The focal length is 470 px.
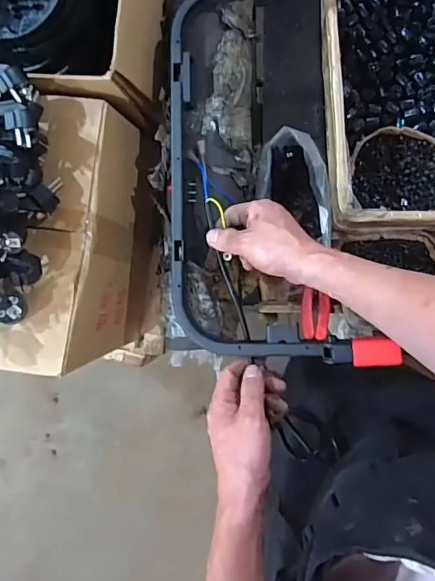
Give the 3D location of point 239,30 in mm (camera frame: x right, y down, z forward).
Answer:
(30, -376, 610)

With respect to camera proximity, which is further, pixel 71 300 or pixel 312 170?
pixel 312 170

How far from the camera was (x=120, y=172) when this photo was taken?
0.653m

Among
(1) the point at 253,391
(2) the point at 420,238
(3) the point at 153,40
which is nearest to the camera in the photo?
(1) the point at 253,391

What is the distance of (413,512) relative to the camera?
373mm

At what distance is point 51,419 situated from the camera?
5.489ft

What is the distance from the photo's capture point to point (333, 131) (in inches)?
23.78

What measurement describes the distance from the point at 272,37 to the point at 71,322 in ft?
1.909

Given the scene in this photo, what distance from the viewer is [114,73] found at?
0.543 meters

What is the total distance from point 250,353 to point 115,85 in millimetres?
370

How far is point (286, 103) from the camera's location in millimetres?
805

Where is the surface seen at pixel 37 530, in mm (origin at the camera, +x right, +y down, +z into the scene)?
(-547, 707, 1706)

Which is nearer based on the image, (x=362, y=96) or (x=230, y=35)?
(x=230, y=35)

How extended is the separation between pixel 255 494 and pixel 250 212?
0.970ft

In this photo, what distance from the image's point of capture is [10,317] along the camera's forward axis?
58.0cm

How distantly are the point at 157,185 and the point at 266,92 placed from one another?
0.334 metres

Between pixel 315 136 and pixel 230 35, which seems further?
pixel 315 136

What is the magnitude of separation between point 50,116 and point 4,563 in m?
1.611

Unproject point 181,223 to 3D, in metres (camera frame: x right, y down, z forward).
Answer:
(-0.045, -0.091, 0.598)

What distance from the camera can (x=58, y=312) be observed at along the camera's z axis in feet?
1.988

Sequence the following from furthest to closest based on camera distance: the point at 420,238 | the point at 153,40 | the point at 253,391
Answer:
the point at 420,238 > the point at 153,40 > the point at 253,391

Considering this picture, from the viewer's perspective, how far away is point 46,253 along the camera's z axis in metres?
0.614

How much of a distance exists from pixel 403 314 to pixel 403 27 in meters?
0.512
